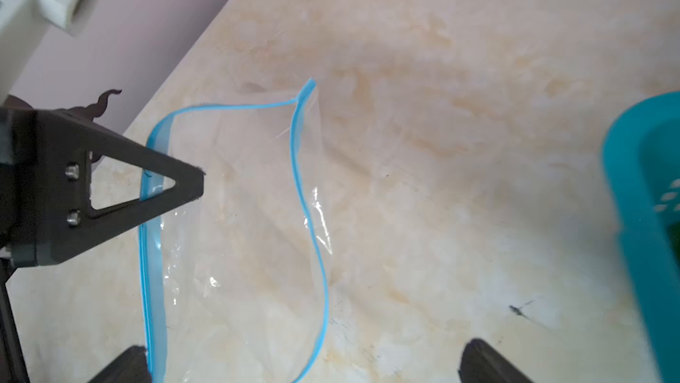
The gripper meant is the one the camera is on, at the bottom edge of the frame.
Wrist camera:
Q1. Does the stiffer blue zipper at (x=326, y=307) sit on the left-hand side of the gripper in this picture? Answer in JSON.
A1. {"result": false}

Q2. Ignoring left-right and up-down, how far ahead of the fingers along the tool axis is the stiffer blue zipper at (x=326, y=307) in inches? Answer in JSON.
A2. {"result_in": 5.7}

